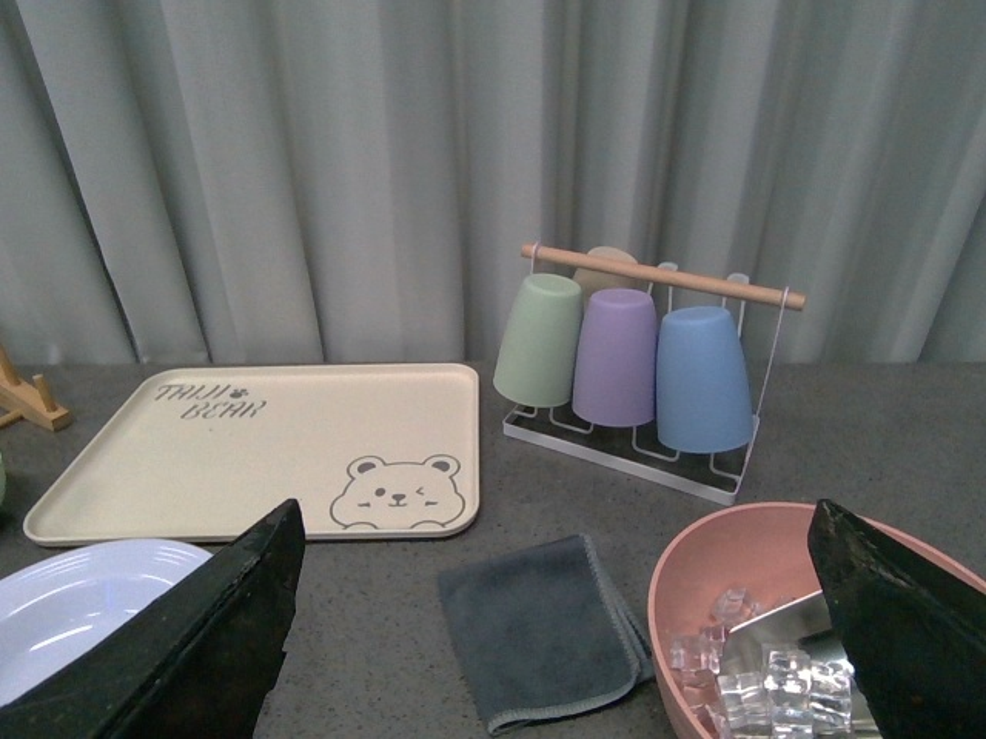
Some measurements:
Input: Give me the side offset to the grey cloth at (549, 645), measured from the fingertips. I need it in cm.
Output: right by 3 cm
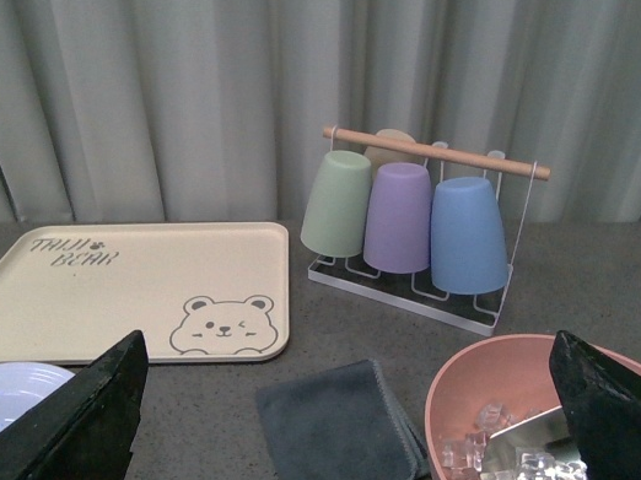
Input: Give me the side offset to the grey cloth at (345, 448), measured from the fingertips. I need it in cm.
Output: right by 3 cm
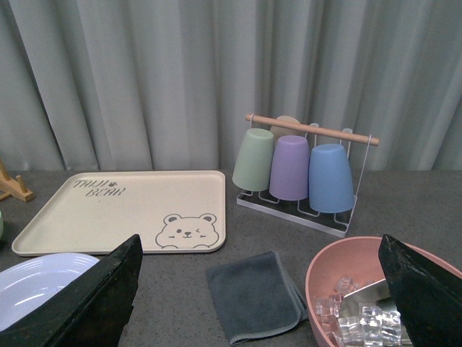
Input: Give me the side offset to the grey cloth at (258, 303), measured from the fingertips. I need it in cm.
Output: right by 3 cm
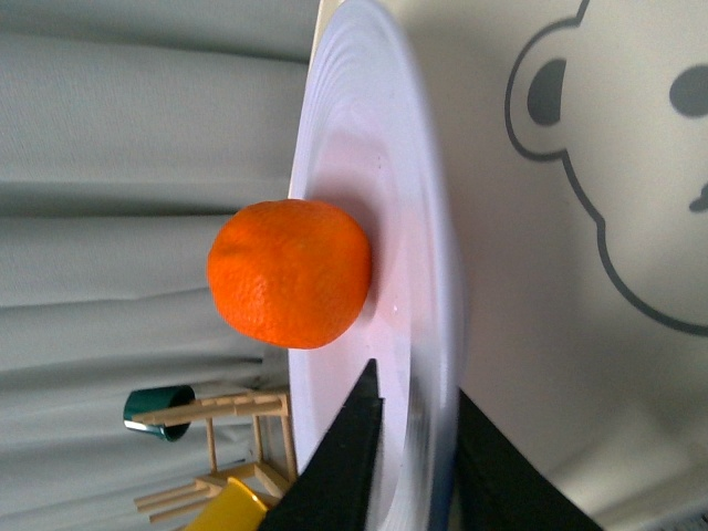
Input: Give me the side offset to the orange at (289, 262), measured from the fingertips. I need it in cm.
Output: left by 3 cm
